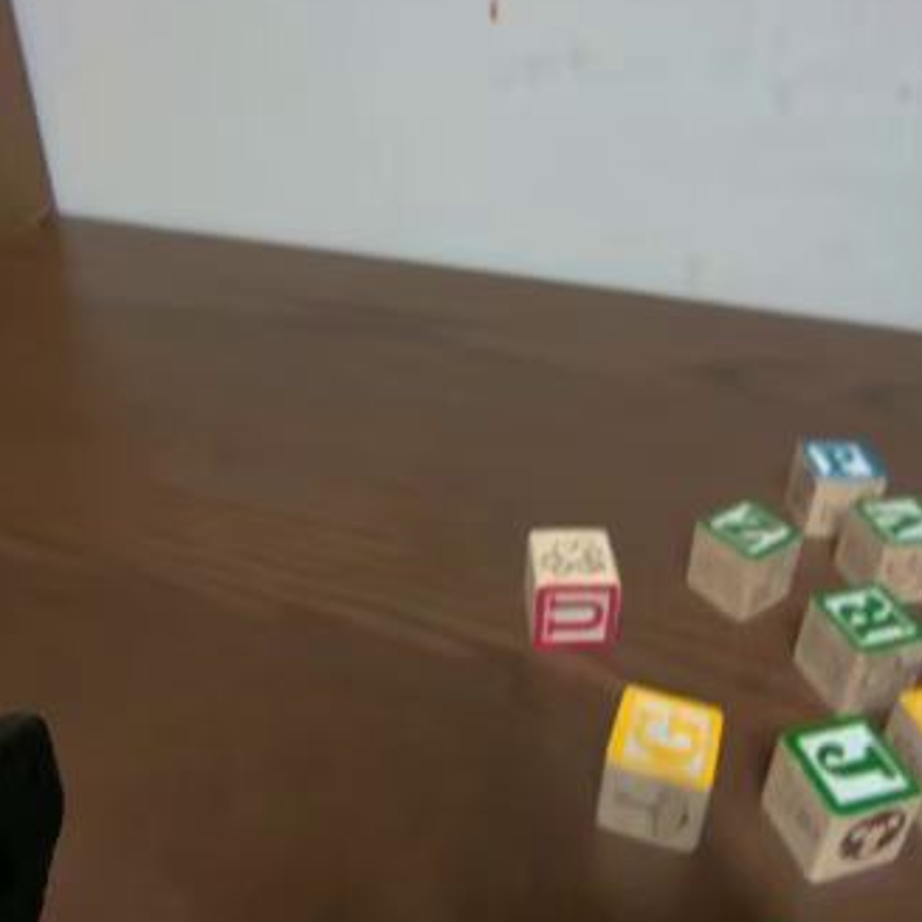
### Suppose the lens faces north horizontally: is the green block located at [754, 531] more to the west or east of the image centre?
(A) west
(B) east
(B) east

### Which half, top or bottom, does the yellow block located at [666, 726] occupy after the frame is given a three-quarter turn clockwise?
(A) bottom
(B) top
(B) top

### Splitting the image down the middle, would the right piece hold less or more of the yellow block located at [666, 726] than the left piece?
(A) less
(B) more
(B) more

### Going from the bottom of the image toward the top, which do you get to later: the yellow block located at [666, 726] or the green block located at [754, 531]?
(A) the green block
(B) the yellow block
(A) the green block

